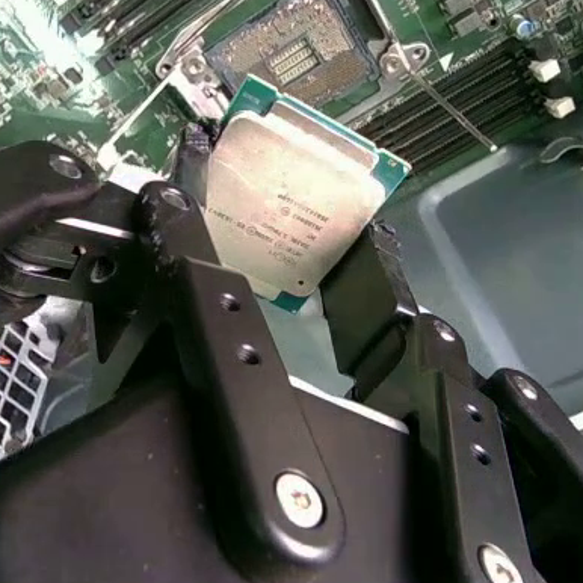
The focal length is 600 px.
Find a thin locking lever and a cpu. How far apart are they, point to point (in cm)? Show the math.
Thin locking lever: pixel (450, 109), depth ~ 27.0 cm
Cpu: pixel (289, 206), depth ~ 14.5 cm
Offset in the image plane ~ 9.8 cm
Depth offset = 27.0 - 14.5 = 12.5 cm
Straight-line distance = sqrt(offset in the image plane**2 + depth offset**2) = sqrt(9.8**2 + 12.5**2) = 15.9 cm
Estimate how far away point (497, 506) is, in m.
0.077
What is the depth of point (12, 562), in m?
0.051
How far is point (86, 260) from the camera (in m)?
0.107
